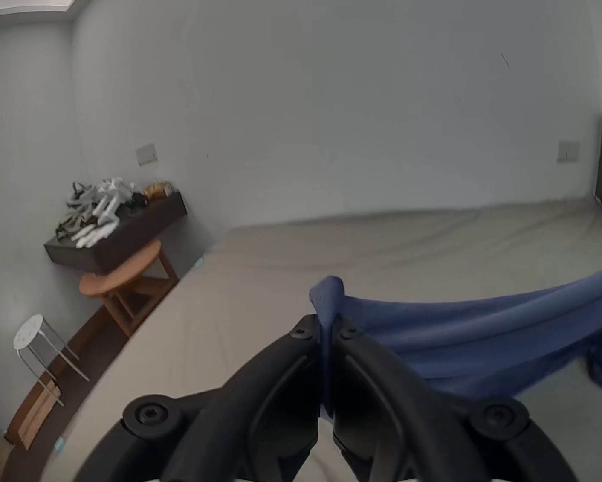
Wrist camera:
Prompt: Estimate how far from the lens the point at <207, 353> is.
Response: 56.3 cm.

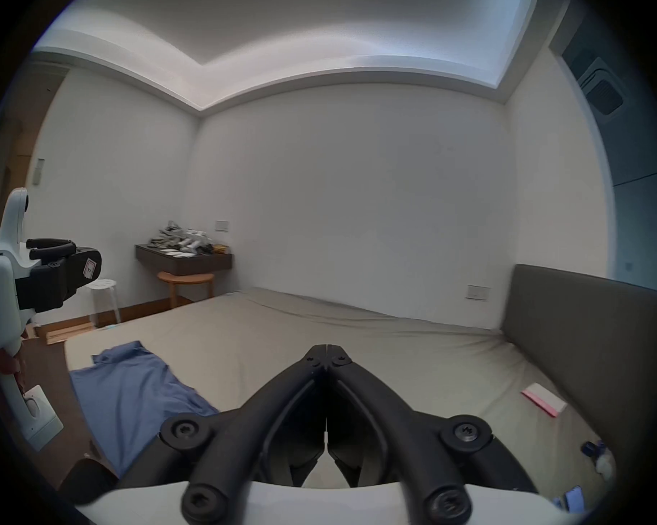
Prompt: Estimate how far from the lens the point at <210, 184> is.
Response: 180.1 cm.

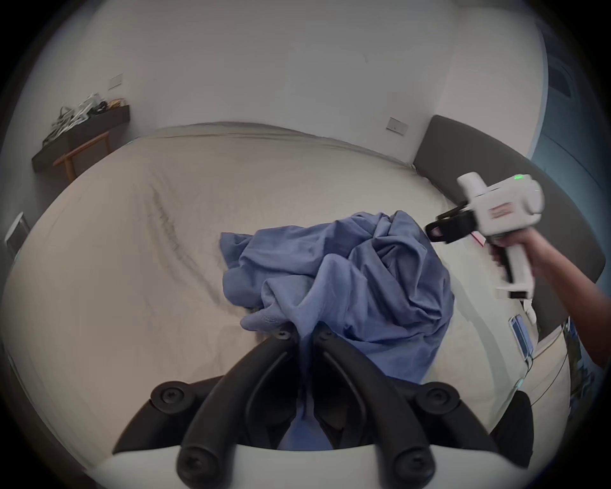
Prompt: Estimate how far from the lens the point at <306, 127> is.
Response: 104.2 cm.

